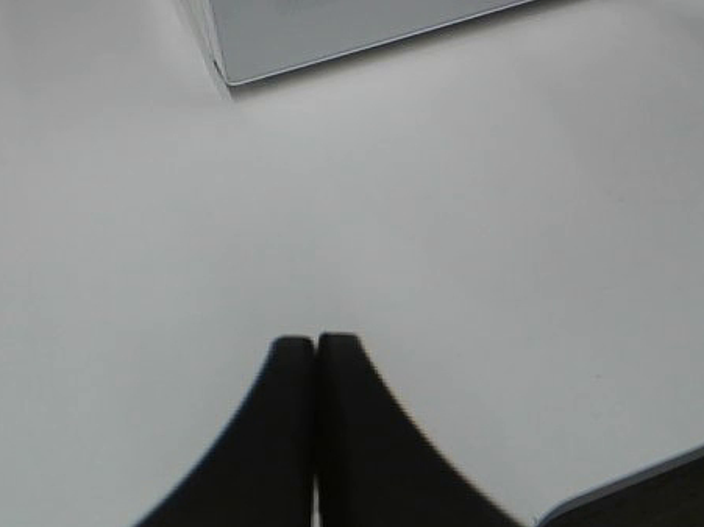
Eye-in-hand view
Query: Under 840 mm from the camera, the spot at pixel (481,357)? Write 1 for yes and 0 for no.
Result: 1
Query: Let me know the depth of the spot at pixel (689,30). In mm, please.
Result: Maybe 545 mm.
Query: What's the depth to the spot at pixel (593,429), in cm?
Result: Roughly 38.1 cm from the viewpoint.
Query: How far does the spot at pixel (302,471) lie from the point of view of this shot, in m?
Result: 0.083 m from the camera.
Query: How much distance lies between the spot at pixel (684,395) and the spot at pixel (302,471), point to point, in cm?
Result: approx 35.0 cm
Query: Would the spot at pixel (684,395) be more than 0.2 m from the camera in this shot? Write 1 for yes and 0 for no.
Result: 1
